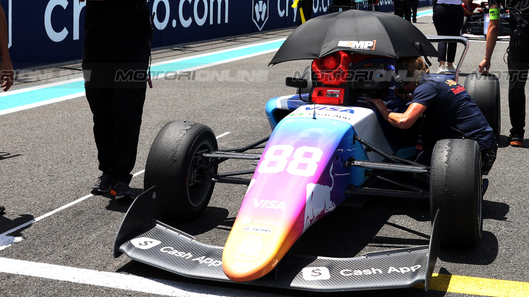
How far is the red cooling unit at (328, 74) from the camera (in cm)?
439.5
